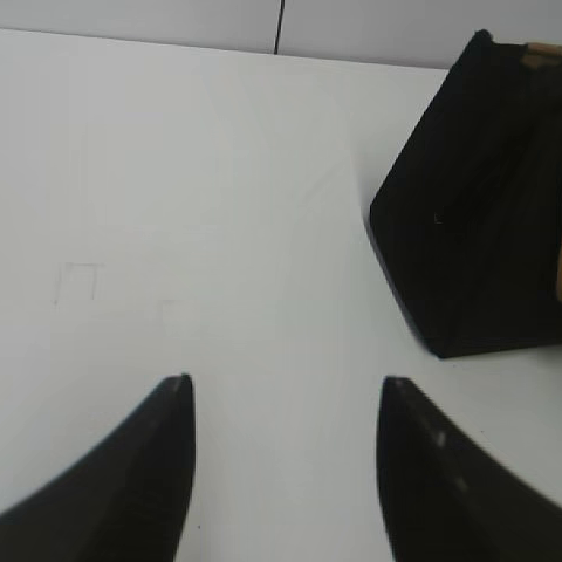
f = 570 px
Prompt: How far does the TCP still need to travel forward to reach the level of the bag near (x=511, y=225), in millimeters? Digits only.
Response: 237

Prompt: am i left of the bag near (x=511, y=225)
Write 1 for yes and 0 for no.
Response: 1

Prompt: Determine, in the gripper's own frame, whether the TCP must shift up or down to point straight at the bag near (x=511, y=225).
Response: down

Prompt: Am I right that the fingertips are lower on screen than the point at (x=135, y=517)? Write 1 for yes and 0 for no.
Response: 0

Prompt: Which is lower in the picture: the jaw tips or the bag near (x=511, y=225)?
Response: the jaw tips

